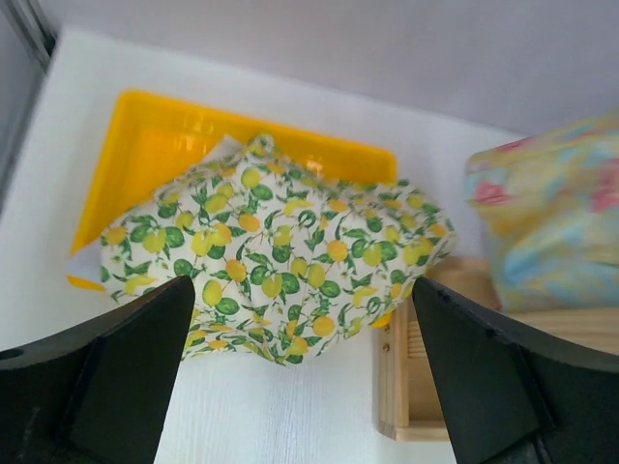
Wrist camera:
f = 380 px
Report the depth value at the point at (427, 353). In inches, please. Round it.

Roughly 5 inches from the viewpoint.

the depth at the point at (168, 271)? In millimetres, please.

Roughly 356 millimetres from the viewpoint.

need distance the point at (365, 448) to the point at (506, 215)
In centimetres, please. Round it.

Just about 35 centimetres.

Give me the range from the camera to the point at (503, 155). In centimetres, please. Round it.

About 30 centimetres.

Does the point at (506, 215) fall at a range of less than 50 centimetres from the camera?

Yes

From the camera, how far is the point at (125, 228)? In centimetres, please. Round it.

About 36 centimetres from the camera.

